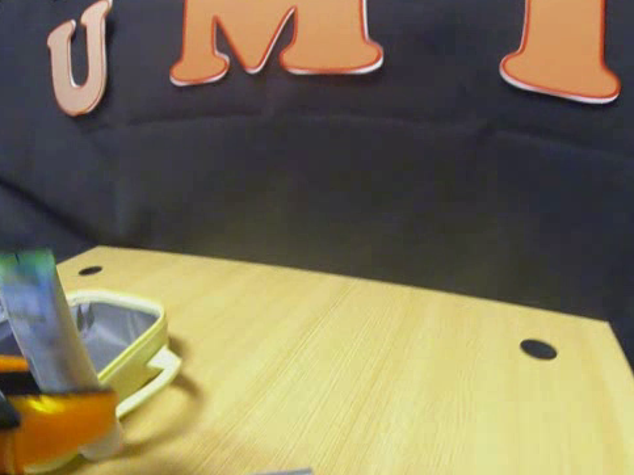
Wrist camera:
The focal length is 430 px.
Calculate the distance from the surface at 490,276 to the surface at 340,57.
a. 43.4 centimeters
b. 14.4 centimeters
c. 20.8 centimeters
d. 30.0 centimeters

a

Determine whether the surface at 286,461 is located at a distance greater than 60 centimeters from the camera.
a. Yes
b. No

b

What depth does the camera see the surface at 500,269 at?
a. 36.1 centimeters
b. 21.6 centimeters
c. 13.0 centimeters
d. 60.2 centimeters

d

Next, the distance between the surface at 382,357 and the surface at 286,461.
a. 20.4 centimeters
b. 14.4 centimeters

a

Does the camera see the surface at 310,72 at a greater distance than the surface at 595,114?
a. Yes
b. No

a

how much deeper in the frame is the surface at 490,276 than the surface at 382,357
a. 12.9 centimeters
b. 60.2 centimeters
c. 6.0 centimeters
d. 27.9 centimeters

a

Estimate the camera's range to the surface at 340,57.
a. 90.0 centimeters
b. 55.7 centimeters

b

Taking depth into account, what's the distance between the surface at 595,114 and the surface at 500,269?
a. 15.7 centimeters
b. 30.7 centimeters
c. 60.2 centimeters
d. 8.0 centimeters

b

